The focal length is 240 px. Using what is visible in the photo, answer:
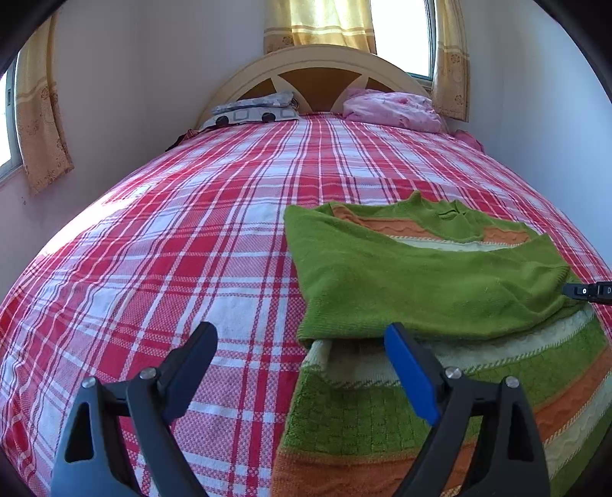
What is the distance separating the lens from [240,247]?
23.0cm

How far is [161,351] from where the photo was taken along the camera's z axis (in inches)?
5.52

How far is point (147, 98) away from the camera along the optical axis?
3.747 ft

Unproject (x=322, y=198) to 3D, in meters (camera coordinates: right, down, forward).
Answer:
(0.030, -0.081, 0.302)

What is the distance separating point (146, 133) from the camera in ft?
4.100

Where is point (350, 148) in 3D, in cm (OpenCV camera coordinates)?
(12.6, -27.5, 52.3)

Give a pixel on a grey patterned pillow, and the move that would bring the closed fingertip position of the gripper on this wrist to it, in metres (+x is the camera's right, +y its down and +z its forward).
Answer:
(252,111), offset (-0.244, -0.811, 0.906)

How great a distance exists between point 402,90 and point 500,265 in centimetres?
146.2

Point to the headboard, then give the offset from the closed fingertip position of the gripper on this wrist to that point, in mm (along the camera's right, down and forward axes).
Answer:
(316, 72), offset (107, -1158, 945)

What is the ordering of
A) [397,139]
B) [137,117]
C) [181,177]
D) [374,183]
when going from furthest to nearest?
[137,117]
[397,139]
[181,177]
[374,183]

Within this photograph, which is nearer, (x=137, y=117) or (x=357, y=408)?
(x=357, y=408)

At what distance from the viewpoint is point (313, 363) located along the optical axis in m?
0.119

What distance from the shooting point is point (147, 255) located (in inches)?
9.08

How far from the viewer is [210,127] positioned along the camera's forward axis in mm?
1036

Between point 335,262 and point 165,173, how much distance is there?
1.718ft

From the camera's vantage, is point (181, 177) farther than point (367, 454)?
Yes

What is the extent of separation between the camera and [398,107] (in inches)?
35.44

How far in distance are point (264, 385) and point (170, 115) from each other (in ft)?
5.934

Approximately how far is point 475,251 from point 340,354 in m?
0.176
